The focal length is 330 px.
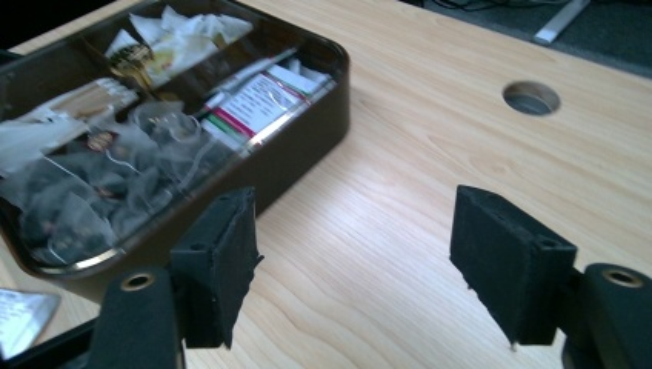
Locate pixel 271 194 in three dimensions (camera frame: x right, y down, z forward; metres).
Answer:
(-0.040, 0.007, 0.251)

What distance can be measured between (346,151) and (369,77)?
102 millimetres

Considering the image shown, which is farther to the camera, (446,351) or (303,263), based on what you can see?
(303,263)

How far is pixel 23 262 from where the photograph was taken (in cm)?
17.5

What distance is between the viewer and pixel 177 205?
18.9 cm

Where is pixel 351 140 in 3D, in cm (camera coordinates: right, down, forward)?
(2.4, -4.0, 29.5)

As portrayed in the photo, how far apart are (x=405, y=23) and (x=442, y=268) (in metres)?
0.304

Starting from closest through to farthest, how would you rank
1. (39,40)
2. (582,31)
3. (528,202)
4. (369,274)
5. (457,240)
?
(457,240) → (369,274) → (528,202) → (39,40) → (582,31)

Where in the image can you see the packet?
[23,319]

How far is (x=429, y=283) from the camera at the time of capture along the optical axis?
0.716ft

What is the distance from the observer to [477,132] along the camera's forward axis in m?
0.290

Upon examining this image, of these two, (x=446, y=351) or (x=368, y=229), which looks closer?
(x=446, y=351)

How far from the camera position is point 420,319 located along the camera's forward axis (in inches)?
8.09

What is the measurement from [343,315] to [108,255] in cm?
13.8

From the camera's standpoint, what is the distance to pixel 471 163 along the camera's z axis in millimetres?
271

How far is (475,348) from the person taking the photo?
19.4cm

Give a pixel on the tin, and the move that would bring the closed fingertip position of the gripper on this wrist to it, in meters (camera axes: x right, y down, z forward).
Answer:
[308, 145], offset (-0.021, -0.039, 0.142)

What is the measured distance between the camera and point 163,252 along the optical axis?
0.194 m

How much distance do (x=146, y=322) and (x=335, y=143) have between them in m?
0.243
